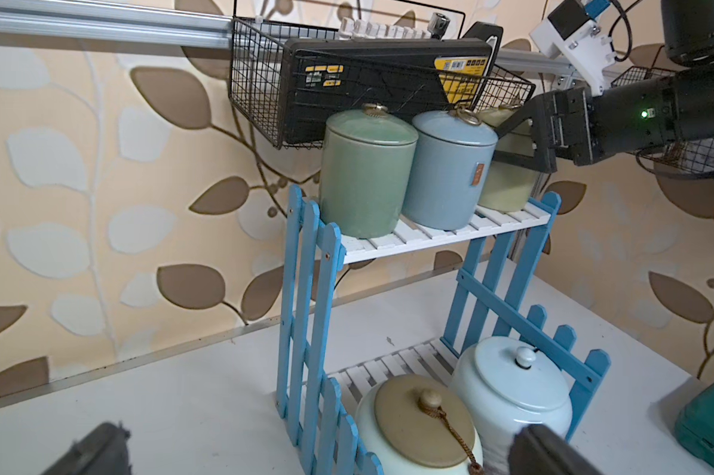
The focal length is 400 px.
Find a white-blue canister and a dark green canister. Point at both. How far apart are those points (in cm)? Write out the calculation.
White-blue canister: at (458, 140), depth ≈ 34.8 cm
Dark green canister: at (370, 140), depth ≈ 31.4 cm
Gap in the image plane ≈ 8.1 cm
Depth gap = 34.8 - 31.4 = 3.4 cm
Total distance = sqrt(gap in the image plane^2 + depth gap^2) = sqrt(8.1^2 + 3.4^2) = 8.8 cm
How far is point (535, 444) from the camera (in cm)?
8.7
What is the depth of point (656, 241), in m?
0.754
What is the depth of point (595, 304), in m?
0.860
